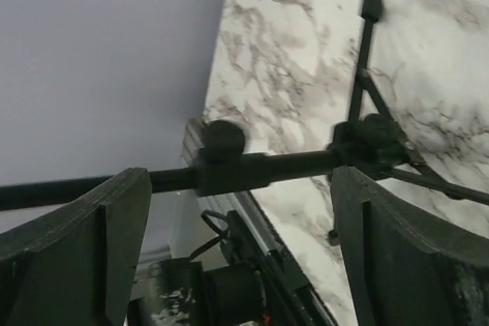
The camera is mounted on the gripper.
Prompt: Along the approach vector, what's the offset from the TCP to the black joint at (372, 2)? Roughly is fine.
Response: To be level with the black joint at (372, 2), the gripper must still advance 7 inches.

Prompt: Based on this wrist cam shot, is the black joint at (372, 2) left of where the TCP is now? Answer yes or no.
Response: no

